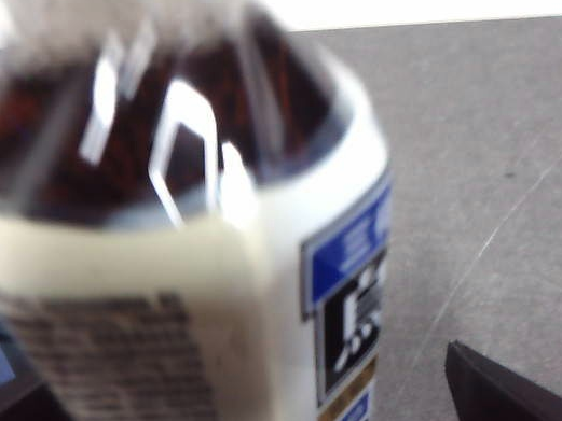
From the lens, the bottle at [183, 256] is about 6.3 centimetres away.
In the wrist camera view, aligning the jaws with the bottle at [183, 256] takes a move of 1.2 centimetres left and 4.8 centimetres up.
